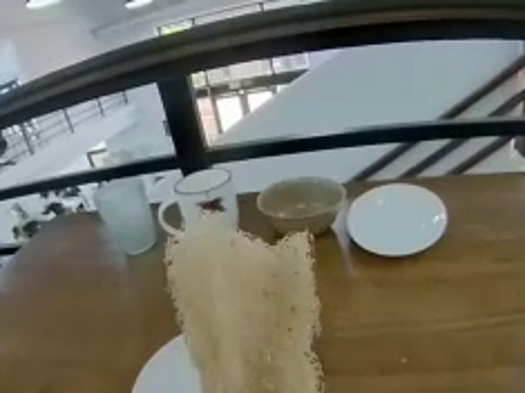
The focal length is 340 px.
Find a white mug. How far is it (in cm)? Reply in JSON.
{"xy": [206, 188], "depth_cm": 44.0}
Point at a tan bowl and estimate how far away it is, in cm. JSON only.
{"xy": [307, 202], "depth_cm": 47.2}
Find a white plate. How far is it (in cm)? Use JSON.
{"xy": [396, 222], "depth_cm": 41.7}
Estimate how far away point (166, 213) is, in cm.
44.9
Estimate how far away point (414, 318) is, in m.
0.30
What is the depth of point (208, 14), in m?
4.51
